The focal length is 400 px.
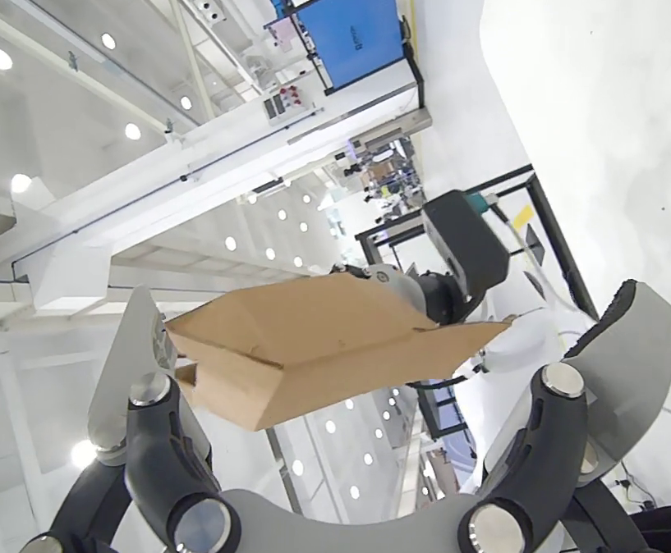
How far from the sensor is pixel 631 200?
390 mm

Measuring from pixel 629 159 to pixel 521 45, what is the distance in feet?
0.78

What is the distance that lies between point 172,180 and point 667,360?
177.50 inches

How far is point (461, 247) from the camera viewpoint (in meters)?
0.24

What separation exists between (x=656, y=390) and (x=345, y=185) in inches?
235.91

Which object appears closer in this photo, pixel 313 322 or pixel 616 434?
pixel 616 434

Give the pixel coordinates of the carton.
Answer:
(306, 359)

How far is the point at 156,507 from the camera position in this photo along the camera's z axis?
6.6 cm

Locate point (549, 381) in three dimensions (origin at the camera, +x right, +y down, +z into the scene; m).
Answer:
(0.045, 0.023, 0.081)

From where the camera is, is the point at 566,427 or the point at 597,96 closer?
the point at 566,427

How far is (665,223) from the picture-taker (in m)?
0.34

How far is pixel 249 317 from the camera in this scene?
229 mm

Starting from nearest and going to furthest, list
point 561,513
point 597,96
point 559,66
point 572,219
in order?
point 561,513 < point 597,96 < point 559,66 < point 572,219

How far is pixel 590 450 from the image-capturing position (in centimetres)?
8.1

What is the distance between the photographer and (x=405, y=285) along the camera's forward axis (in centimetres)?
32.0

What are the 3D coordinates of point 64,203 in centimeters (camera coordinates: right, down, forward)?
(-266.1, -69.8, 393.8)

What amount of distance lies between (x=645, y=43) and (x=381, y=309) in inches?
11.90

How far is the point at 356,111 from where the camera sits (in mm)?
4170
